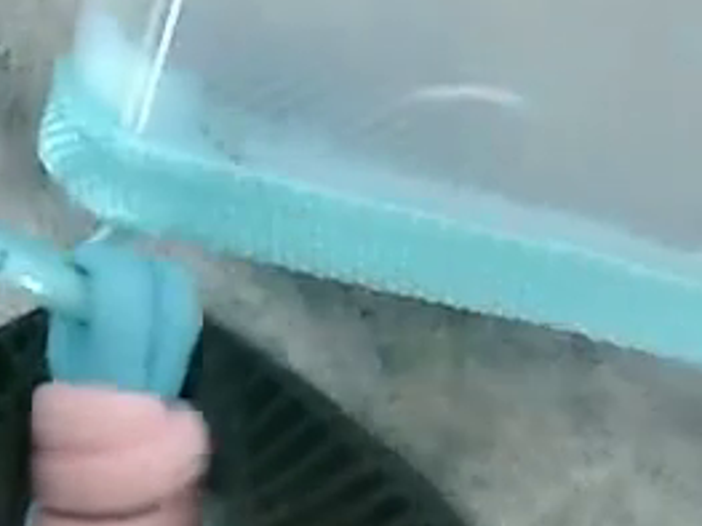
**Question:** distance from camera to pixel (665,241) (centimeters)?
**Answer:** About 16.4 centimeters

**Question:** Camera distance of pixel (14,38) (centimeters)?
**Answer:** About 14.0 centimeters

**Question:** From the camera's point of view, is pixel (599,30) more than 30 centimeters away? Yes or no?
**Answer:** No

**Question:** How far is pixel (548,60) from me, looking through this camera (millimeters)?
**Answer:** About 151 millimeters

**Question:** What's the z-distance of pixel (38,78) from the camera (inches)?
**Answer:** About 5.6 inches

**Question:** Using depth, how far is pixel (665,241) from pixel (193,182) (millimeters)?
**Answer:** About 65 millimeters

